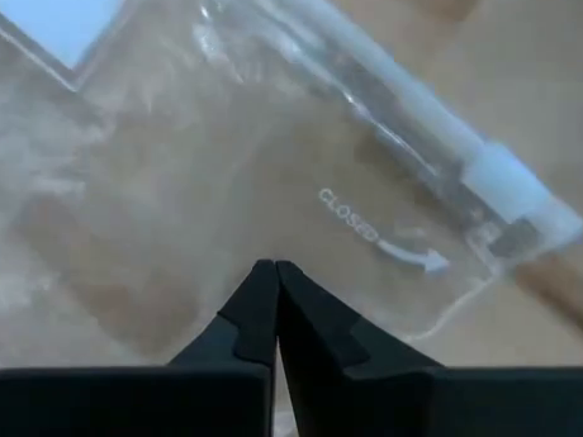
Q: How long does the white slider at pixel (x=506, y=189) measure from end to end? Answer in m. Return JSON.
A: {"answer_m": 0.017}
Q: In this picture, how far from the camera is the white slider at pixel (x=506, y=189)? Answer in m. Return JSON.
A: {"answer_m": 0.088}
